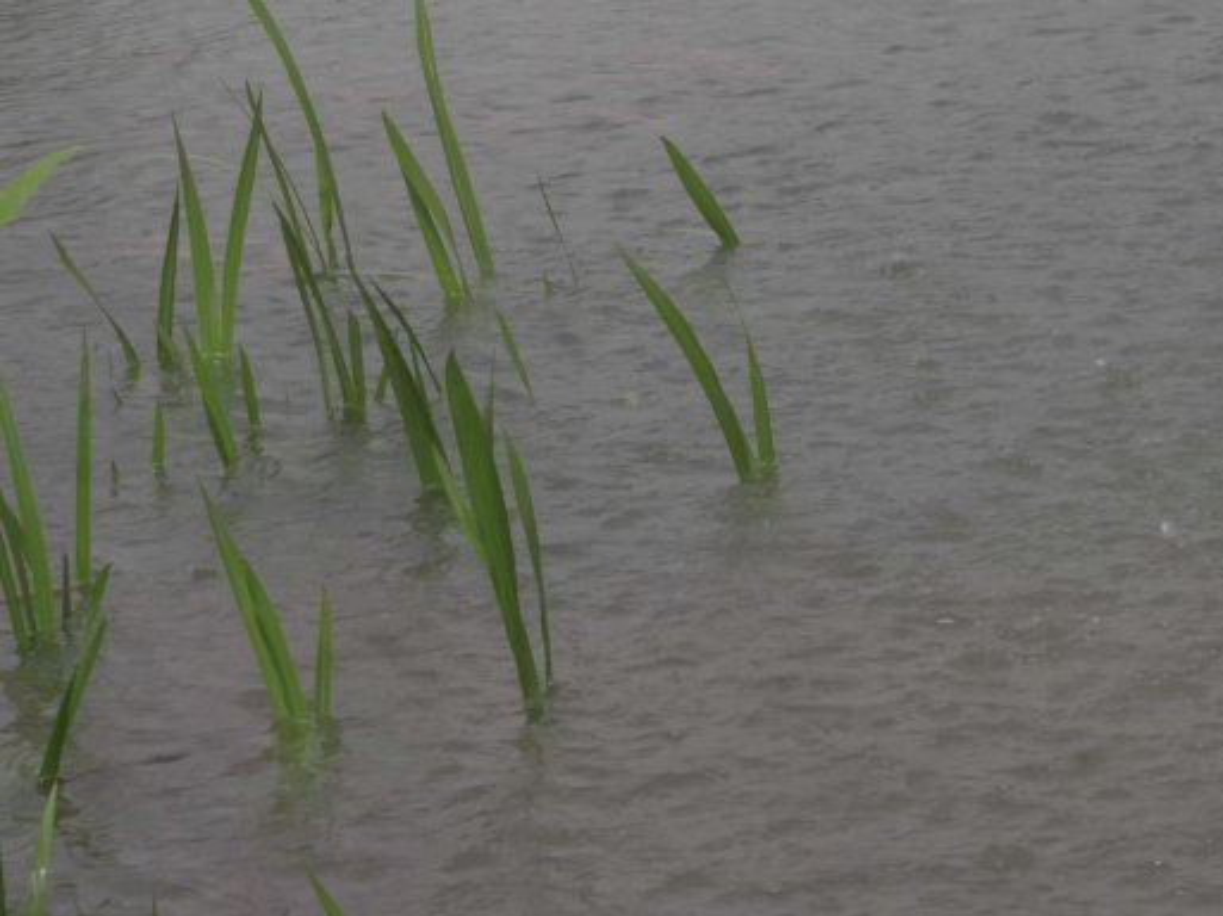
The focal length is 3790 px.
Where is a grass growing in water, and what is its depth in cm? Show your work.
Location: (275, 640)
Endpoints: (201, 490), (318, 726)
Size in pixels = √((318 − 201)² + (726 − 490)²) = 263 px
Real size ≈ 29.8 cm
Distance from the camera = focal length × real size / size in pixels = 3790 × 29.8 / 263 = 429.4 cm
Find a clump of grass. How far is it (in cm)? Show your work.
Location: (497, 528)
Endpoints: (454, 356), (539, 714)
Size in pixels = √((539 − 454)² + (714 − 356)²) = 368 px
Real size ≈ 42.2 cm
Distance from the camera = focal length × real size / size in pixels = 3790 × 42.2 / 368 = 434.6 cm
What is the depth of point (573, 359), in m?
5.488
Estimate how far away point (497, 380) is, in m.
5.421
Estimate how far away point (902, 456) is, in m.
4.974
